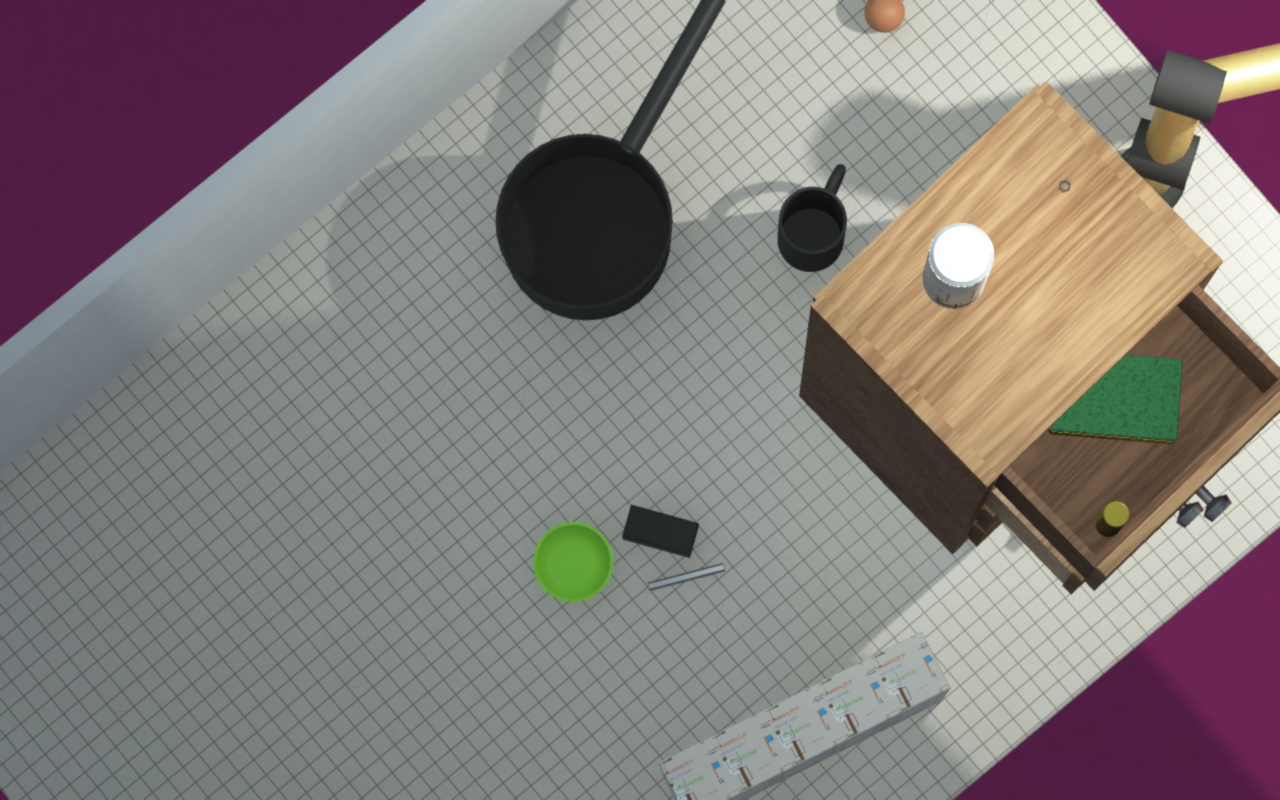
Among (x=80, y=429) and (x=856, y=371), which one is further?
(x=80, y=429)

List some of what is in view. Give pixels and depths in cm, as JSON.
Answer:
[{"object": "mug", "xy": [813, 225], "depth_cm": 464.0}, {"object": "block", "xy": [660, 531], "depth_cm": 457.4}]

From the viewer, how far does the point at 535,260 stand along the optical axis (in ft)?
15.222

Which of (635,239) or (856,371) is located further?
(635,239)

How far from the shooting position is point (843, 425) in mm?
4508

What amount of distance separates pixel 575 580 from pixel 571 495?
0.273 feet

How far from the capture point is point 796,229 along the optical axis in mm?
4639

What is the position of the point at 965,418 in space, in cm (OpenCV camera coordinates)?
(27.5, 1.6, 401.1)

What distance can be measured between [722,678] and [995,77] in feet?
2.123

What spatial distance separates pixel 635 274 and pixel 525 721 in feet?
1.470

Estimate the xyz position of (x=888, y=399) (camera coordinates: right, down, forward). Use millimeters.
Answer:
(214, 0, 4088)

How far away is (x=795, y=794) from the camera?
15.005 feet

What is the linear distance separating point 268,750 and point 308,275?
465 mm

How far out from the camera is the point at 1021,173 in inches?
158.94

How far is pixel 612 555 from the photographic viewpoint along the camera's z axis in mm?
4590

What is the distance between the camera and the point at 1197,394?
4.156 meters

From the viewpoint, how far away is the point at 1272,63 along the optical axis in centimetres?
436.3
